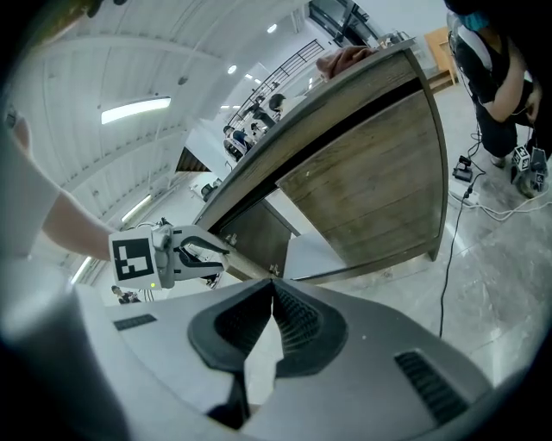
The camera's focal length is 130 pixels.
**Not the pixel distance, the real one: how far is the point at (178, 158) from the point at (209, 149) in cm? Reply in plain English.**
That's roughly 135cm.

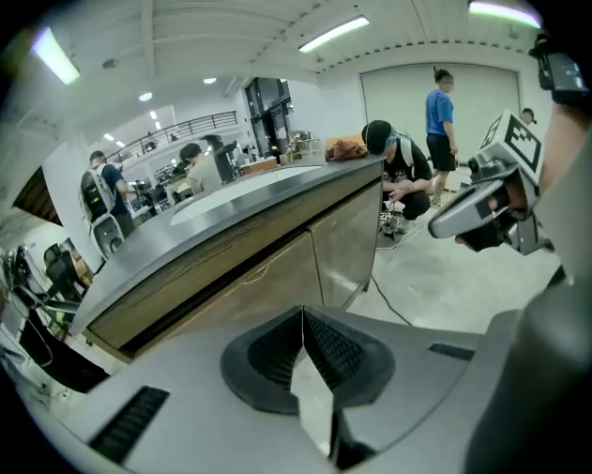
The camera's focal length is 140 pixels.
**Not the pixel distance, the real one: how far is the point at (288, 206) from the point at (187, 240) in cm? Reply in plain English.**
That's roughly 16cm.

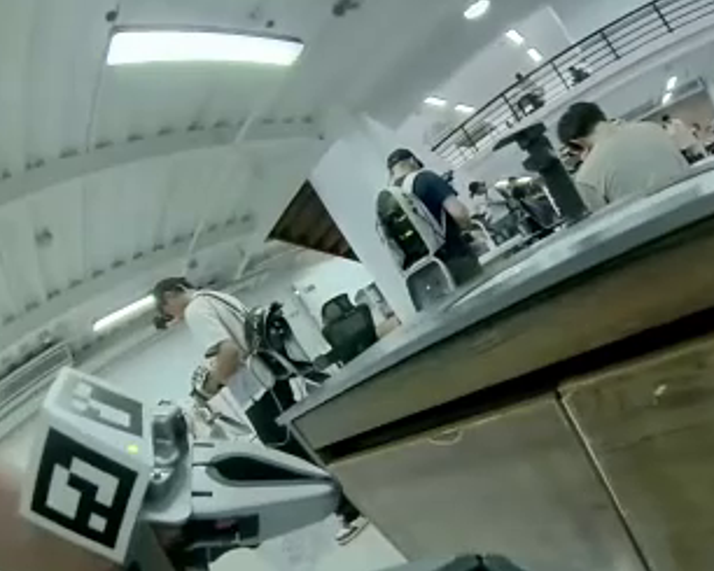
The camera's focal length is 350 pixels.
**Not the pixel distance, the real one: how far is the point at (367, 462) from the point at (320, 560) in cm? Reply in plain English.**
That's roughly 167cm.

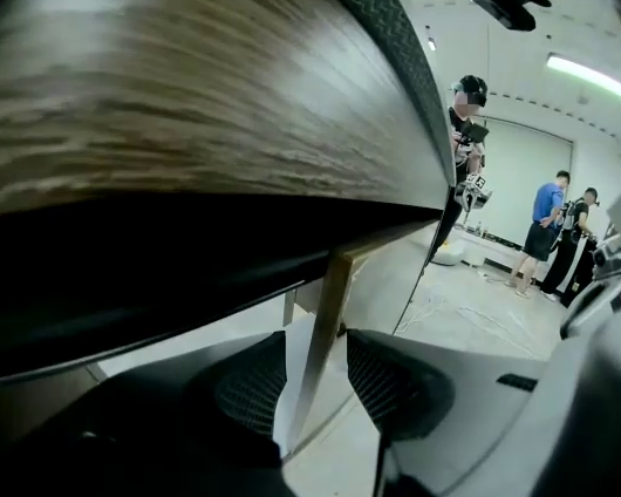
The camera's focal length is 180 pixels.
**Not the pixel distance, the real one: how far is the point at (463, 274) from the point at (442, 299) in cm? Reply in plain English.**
That's roughly 91cm.

